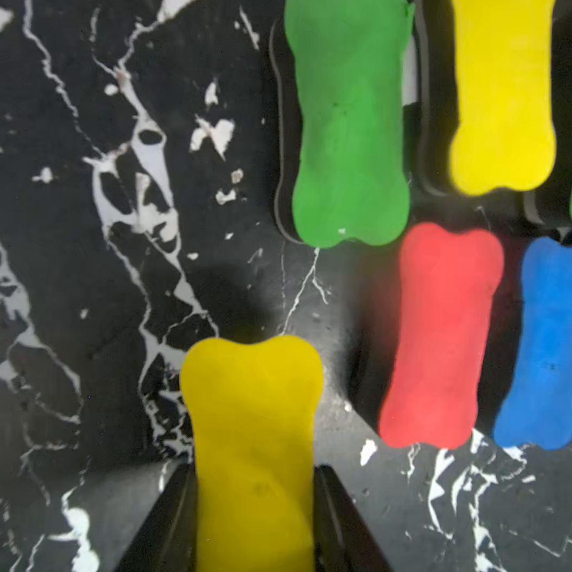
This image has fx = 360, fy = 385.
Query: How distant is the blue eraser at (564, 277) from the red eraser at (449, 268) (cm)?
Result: 4.4
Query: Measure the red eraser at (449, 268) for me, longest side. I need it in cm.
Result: 6.7
